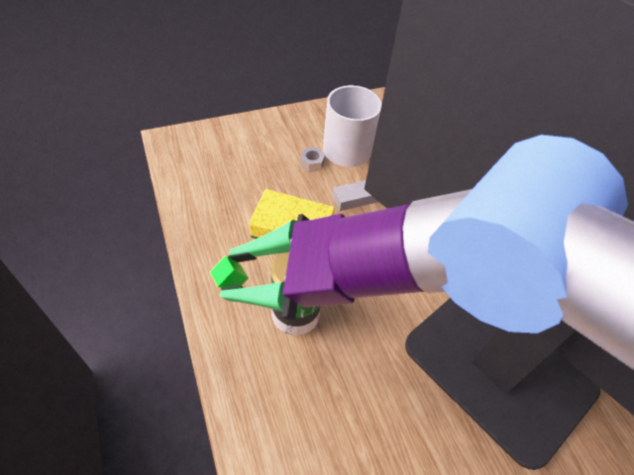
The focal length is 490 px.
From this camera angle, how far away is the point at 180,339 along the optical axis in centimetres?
161.7

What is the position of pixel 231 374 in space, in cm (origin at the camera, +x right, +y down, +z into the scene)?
(-11.0, 17.6, 62.6)

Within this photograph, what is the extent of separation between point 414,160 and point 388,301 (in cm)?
22.8

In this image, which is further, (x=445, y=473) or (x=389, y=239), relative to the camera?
(x=445, y=473)

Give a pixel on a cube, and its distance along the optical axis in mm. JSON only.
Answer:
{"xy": [229, 273], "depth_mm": 445}

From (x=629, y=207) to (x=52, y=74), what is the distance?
104.63 inches

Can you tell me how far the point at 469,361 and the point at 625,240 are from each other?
16.97 inches

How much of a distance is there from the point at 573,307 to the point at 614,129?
0.19 metres

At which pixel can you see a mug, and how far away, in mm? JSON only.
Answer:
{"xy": [347, 133], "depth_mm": 802}

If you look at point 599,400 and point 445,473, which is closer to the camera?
point 445,473

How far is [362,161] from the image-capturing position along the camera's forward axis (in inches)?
33.93

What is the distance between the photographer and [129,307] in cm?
167.6

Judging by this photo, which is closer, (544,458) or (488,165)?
(488,165)

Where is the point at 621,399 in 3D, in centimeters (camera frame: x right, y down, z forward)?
(32.0, 17.0, 51.1)

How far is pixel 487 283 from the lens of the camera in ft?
0.97

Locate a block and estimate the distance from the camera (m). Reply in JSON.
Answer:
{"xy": [352, 196], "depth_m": 0.791}

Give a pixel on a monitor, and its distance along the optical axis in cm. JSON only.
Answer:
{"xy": [452, 139], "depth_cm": 50.6}

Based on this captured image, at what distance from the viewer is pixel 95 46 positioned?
2565 millimetres

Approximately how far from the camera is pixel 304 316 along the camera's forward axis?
0.62 meters

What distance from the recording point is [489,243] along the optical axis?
0.905 feet

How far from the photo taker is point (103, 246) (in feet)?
5.96
